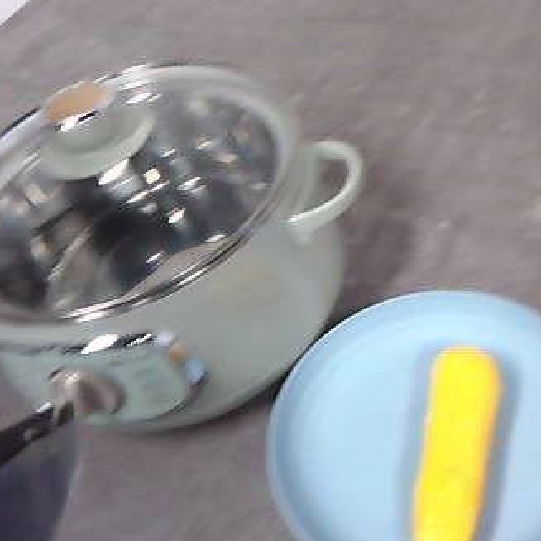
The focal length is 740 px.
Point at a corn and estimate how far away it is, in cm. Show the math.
Pixel: (455, 454)
Opposite edges: (421, 456), (488, 465)
Apparent size = sqrt((488 - 421)^2 + (465 - 456)^2) = 68 px
Real size: about 3.7 cm
Depth = focal length * real size / apparent size = 740 * 3.7 / 68 = 40.3 cm
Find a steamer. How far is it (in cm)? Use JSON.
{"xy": [234, 298], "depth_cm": 42.1}
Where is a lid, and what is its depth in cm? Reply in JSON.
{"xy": [124, 187], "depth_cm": 56.2}
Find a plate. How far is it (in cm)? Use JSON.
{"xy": [331, 462], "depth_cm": 45.3}
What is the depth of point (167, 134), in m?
0.55
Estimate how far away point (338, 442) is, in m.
0.46
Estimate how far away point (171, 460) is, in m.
0.48
